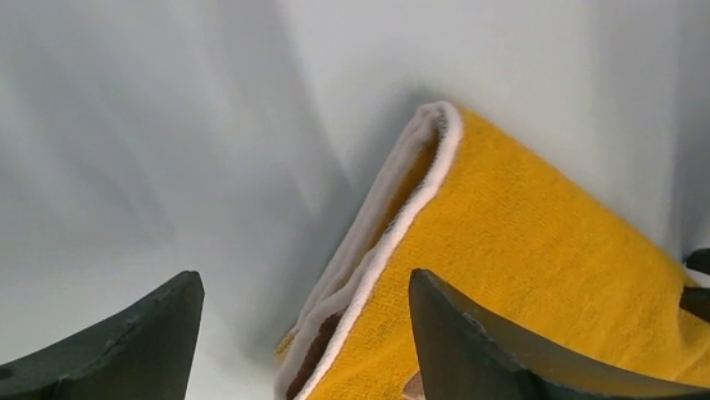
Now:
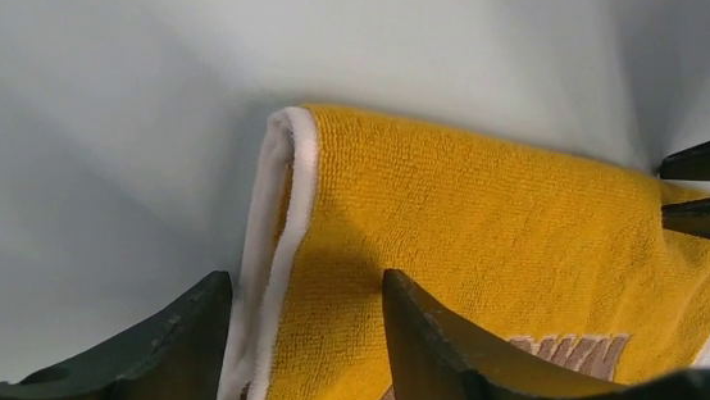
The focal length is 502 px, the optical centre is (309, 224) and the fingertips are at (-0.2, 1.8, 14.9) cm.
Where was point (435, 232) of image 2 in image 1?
[510, 238]
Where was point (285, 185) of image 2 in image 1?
[416, 160]
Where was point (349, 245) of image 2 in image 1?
[450, 223]
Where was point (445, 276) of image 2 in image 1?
[503, 280]
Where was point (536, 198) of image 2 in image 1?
[590, 238]
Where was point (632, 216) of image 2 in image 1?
[652, 283]
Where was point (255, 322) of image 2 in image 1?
[360, 262]
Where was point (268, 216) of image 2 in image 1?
[394, 182]
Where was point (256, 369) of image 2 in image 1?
[355, 297]
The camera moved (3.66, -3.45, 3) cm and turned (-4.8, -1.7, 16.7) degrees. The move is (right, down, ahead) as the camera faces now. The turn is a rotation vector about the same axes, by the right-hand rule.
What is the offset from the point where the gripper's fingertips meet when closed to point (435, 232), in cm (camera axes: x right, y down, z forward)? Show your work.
Same point in image 1: (510, 238)
Lens distortion: small
Corrected for the turn = (510, 238) rotated by (4.8, 1.7, -16.7) degrees = (518, 135)
Shift in y = 135 - 232 = -97 px
Pixels from centre = 135 - 224 = -89 px
Depth = (focal length * move down - pixels from centre * move ahead) / shift = (502 * (-3.45) - (-89) * 3) / (-97) = (-1731.9 - (-267)) / (-97) = -1464.9 / (-97) = 15.1 cm
Right of the camera = (x - centre x) * depth / focal length = (435 - 309) * 15.1 / 502 = 3.8 cm
Down from the camera = (y - centre y) * depth / focal length = (232 - 224) * 15.1 / 502 = 0.2 cm
Offset = (right, down, depth) - fingertips = (3.8, 0.2, 15.1) - (-0.2, 1.8, 14.9) = (4.0, -1.6, 0.2) cm
Would the fingertips close on that exact spot? maybe
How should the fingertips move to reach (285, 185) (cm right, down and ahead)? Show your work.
Same point in image 1: (416, 160)
Lens distortion: small
Corrected for the turn = (416, 160) rotated by (4.8, 1.7, -16.7) degrees = (404, 86)
Shift in x = 404 - 285 = 119 px
Pixels from centre = 404 - 309 = 95 px
Depth = (focal length * move right - pixels from centre * move ahead) / shift = (502 * 3.66 - 95 * 3) / 119 = (1837.32 - 285) / 119 = 1552.32 / 119 = 13.0 cm
Right of the camera = (x - centre x) * depth / focal length = (285 - 309) * 13.0 / 502 = -0.6 cm
Down from the camera = (y - centre y) * depth / focal length = (185 - 224) * 13.0 / 502 = -1.0 cm
Offset = (right, down, depth) - fingertips = (-0.6, -1.0, 13.0) - (-0.2, 1.8, 14.9) = (-0.4, -2.8, -1.9) cm
Would the fingertips close on that exact spot? no
